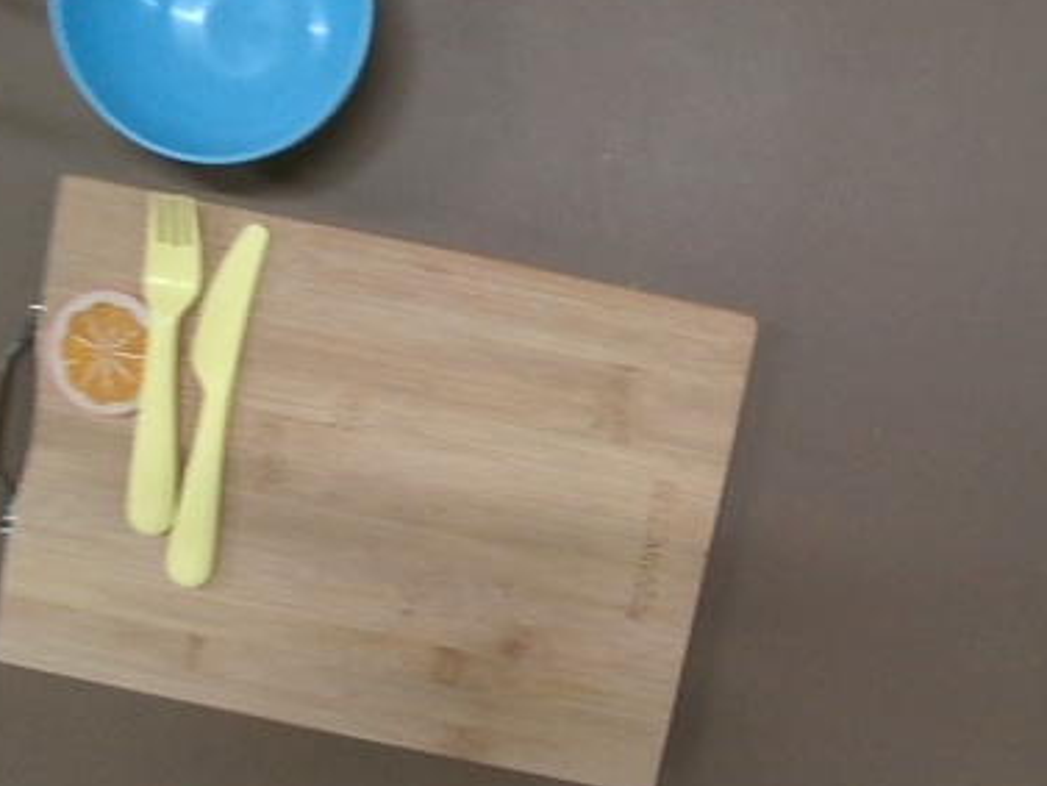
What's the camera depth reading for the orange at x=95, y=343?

49.6 centimetres

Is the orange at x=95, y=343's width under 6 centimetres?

yes

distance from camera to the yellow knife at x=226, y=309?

49.3 centimetres

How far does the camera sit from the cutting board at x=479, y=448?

50.3 centimetres

